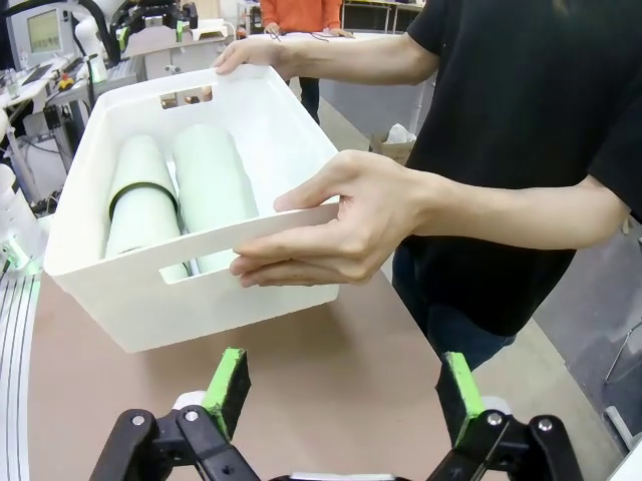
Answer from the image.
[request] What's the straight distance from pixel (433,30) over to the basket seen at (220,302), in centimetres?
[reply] 51.5
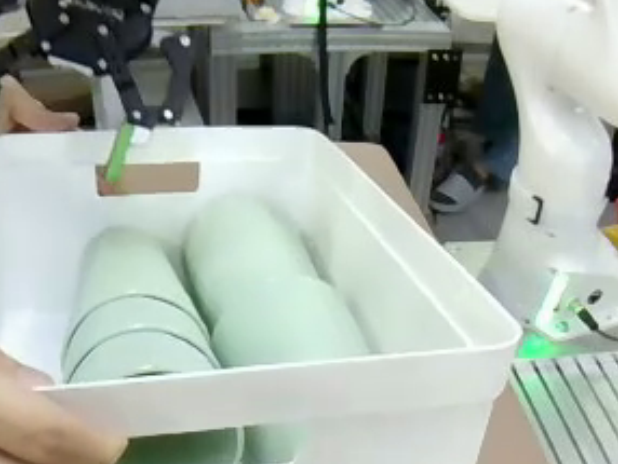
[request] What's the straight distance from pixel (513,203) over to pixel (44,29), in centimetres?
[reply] 63.3
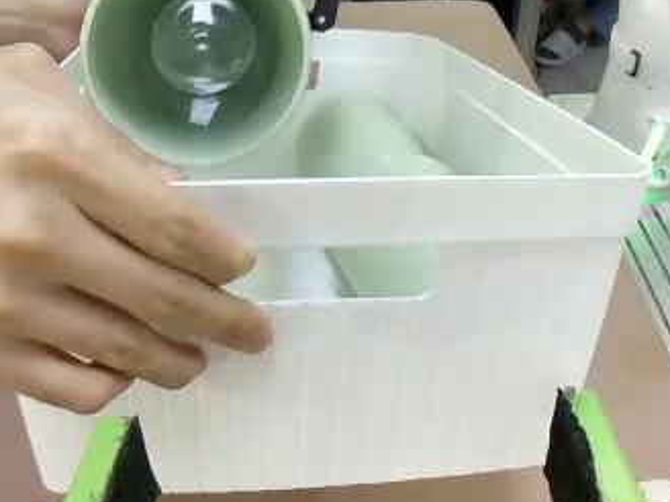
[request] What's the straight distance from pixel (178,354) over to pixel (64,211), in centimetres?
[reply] 5.5
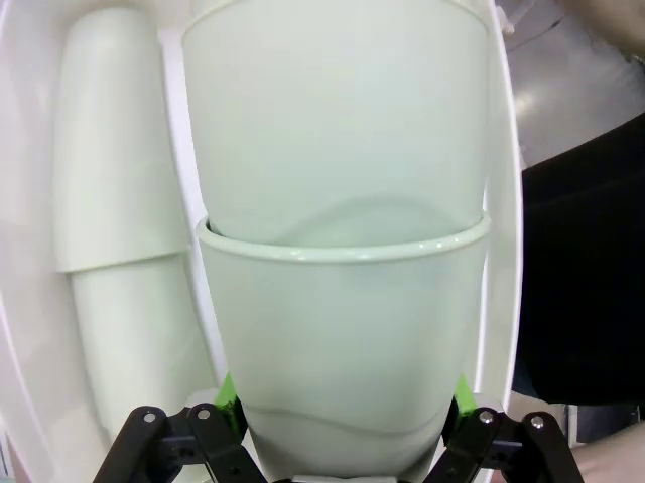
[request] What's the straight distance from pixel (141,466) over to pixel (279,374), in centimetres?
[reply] 4.7
